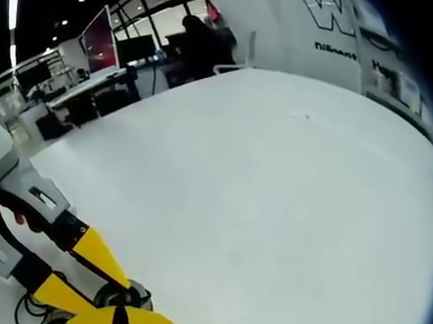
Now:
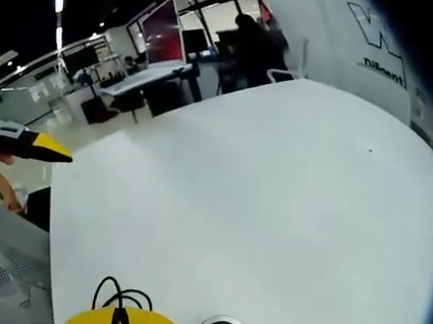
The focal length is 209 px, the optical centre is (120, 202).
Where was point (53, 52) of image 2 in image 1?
[8, 71]
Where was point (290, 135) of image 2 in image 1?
[218, 117]
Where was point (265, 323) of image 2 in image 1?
[182, 287]
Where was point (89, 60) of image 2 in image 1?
[42, 76]
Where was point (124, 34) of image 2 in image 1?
[76, 46]
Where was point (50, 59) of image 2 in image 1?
[5, 78]
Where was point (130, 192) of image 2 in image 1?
[61, 189]
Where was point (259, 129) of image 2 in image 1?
[187, 117]
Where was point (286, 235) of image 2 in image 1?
[203, 202]
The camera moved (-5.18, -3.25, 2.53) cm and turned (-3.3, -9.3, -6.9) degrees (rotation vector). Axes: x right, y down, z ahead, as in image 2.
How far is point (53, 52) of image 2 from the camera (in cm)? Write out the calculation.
Same point in image 1: (8, 71)
Lens distortion: too large to triangulate
Depth ≈ 382.7 cm
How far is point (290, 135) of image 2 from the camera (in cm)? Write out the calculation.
Same point in image 1: (218, 117)
Lens distortion: too large to triangulate
Depth ≈ 27.7 cm
